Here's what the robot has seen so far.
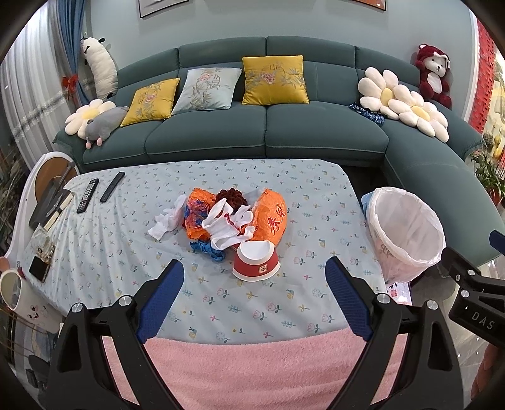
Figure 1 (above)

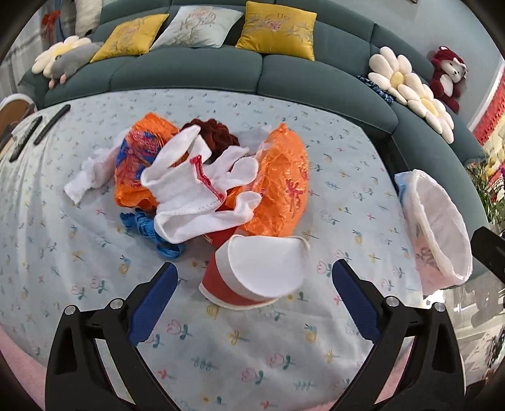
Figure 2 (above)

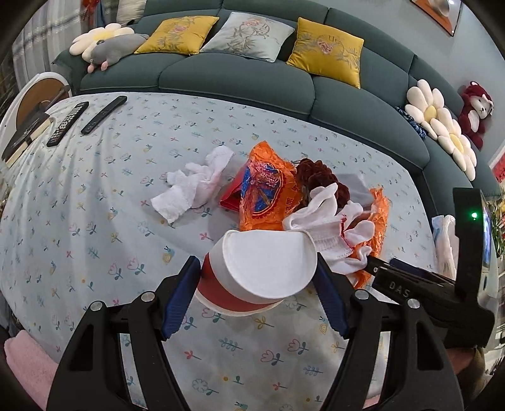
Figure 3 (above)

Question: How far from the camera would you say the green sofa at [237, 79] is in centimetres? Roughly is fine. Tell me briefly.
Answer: Approximately 68 centimetres.

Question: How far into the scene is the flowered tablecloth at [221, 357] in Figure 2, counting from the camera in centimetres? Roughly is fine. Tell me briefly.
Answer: The depth is 13 centimetres.

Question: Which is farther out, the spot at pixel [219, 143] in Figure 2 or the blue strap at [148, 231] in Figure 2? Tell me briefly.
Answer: The spot at pixel [219, 143] in Figure 2 is the farther one.

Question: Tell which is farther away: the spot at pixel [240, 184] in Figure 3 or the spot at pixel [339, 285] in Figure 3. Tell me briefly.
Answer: The spot at pixel [240, 184] in Figure 3 is deeper.

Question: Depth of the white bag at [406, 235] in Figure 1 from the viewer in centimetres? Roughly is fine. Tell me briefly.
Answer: 47 centimetres from the camera.

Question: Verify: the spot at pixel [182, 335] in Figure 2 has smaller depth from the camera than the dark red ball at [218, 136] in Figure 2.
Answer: Yep.

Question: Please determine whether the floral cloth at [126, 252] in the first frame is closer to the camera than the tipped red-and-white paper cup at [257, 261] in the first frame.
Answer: Nope.

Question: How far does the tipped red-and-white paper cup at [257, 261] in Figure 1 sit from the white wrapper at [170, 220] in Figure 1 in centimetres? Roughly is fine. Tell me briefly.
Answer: About 25 centimetres apart.

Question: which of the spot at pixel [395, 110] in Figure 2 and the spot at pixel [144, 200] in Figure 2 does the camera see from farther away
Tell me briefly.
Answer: It's the spot at pixel [395, 110] in Figure 2.

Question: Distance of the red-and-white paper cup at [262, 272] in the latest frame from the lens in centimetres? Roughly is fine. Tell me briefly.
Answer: It's 9 centimetres away.

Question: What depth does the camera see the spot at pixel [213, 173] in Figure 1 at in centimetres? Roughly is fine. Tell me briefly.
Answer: The spot at pixel [213, 173] in Figure 1 sits about 58 centimetres away.

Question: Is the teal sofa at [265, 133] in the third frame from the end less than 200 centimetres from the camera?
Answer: Yep.

